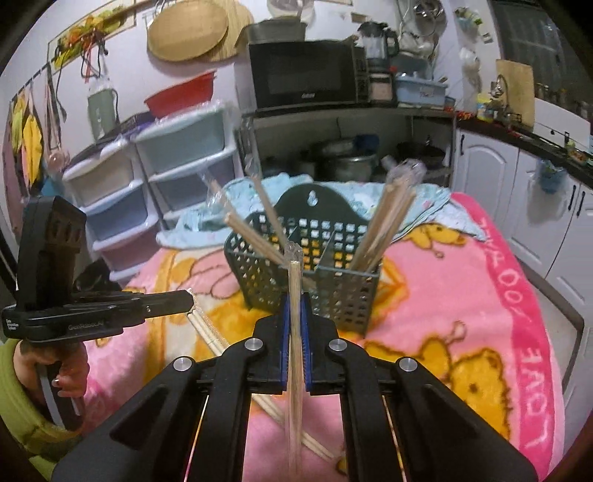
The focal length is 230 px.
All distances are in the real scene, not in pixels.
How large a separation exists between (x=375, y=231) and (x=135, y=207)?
2.787ft

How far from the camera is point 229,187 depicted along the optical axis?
67.8 cm

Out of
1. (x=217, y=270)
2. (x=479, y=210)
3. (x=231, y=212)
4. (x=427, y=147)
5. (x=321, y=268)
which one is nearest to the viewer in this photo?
(x=231, y=212)

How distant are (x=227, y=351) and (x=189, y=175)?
0.778m

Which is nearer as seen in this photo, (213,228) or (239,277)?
(239,277)

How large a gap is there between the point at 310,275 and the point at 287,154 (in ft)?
3.278

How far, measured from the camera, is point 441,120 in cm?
100.8

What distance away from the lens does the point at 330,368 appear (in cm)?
6.9

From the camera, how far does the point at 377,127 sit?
120.0 centimetres

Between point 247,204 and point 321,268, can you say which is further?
point 247,204

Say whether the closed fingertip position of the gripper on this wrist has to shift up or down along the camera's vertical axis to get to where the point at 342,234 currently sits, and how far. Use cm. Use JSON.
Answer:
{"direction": "up", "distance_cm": 4.7}

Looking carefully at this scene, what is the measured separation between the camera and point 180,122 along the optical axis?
574 millimetres

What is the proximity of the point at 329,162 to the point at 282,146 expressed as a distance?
0.295m

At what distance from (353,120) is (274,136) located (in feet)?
1.565

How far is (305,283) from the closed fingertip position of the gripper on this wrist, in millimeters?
108

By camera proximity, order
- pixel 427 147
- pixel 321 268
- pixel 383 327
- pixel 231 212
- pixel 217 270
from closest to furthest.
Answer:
pixel 231 212 → pixel 321 268 → pixel 383 327 → pixel 217 270 → pixel 427 147

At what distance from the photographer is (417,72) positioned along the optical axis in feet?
2.727

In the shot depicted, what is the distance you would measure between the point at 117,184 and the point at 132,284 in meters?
0.484

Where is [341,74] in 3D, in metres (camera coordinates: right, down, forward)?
(0.169, -0.611, 0.646)

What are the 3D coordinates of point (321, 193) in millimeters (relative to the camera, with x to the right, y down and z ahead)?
(31, -57, 252)

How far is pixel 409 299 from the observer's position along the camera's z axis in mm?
287

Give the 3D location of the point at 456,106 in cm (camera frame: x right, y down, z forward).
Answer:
(106.8, -90.2, 101.2)

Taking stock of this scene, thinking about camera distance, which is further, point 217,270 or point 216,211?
point 216,211

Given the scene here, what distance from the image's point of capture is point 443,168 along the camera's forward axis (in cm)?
108.8

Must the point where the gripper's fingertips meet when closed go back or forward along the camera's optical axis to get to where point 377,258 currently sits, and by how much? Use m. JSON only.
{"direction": "forward", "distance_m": 0.068}

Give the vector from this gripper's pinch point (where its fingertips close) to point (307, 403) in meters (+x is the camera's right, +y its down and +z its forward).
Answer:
(0.013, 0.132, 0.068)

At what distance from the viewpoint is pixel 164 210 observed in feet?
2.532
